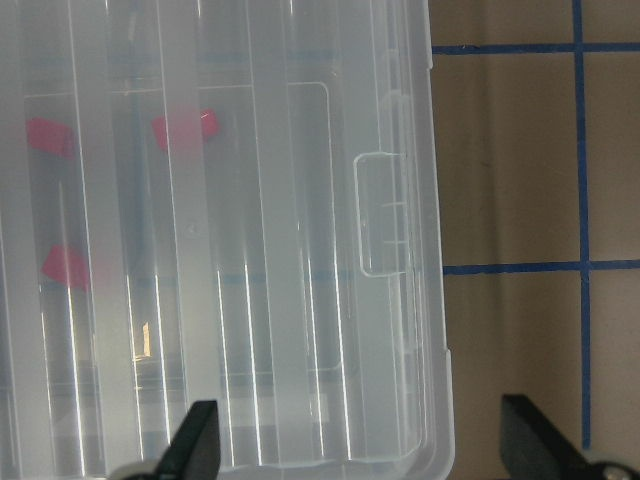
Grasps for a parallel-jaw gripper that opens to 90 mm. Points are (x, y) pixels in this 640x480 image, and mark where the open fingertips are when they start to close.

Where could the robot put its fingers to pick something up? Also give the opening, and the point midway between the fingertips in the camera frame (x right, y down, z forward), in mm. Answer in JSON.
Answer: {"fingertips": [[225, 223], [257, 220]], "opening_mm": 27, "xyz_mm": [-68, -15, 394]}

